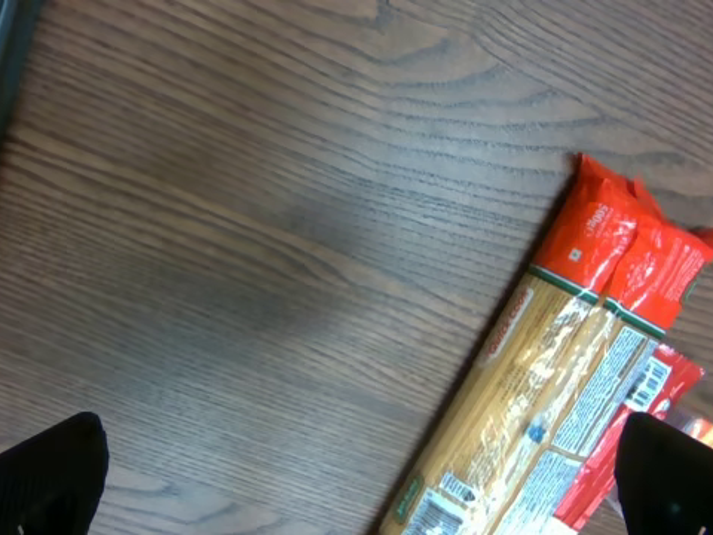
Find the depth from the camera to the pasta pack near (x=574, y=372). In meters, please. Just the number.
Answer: 0.252
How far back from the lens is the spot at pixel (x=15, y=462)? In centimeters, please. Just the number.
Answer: 7.1
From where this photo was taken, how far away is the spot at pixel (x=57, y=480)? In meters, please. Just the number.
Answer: 0.079
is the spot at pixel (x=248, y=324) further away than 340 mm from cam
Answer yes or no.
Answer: no
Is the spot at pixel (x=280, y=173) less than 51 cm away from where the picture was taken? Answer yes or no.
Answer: yes
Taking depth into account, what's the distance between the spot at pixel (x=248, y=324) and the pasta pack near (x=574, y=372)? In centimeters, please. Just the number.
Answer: 17.6
